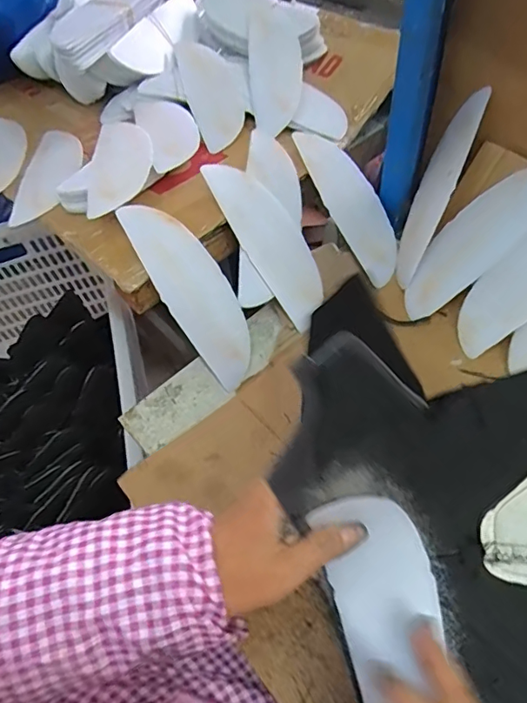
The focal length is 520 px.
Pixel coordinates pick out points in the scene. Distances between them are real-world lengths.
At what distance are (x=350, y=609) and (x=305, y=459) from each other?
5.80 inches

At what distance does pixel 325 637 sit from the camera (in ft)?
1.204

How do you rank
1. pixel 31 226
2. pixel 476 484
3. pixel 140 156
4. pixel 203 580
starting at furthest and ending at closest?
pixel 31 226, pixel 140 156, pixel 476 484, pixel 203 580

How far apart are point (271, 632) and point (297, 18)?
66.5 centimetres

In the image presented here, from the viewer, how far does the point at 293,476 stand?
267 mm

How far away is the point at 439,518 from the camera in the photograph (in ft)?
1.102

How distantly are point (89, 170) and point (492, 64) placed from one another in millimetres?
409

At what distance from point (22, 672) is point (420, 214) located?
1.666 feet

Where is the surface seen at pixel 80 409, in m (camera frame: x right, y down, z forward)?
(-0.252, 0.080, 0.715)

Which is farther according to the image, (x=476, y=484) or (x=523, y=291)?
(x=523, y=291)

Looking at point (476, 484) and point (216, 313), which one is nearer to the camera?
point (476, 484)

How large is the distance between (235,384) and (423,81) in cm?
32.6

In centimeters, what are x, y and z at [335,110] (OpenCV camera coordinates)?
(9.2, -30.9, 66.6)

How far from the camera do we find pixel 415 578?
1.117 feet

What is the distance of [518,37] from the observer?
17.80 inches

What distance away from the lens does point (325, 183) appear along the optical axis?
58.1 cm

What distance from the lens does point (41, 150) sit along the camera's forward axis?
639mm

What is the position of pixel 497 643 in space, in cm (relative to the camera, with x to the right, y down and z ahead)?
(14.9, 18.5, 33.1)

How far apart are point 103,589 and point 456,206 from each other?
0.478m

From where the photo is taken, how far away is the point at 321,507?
292mm

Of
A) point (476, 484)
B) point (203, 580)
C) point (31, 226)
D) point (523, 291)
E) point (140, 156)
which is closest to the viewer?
point (203, 580)

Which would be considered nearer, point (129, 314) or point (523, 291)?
point (523, 291)

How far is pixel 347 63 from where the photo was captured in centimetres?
67.0
